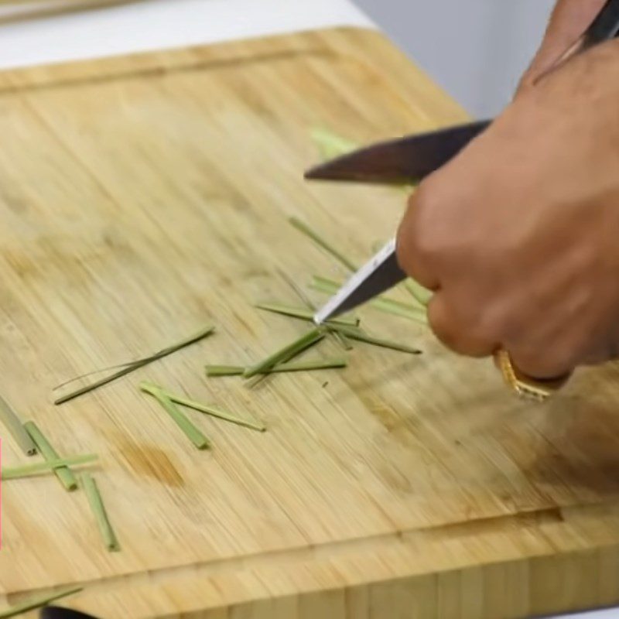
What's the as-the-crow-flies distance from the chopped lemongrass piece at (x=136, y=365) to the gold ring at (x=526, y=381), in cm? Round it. 13
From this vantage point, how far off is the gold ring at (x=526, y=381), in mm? 631
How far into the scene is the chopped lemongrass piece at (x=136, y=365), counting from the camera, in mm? 687
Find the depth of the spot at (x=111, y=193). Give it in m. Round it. 0.77
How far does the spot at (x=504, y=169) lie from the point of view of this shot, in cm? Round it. 60
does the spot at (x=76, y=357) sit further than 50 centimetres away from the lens Yes.
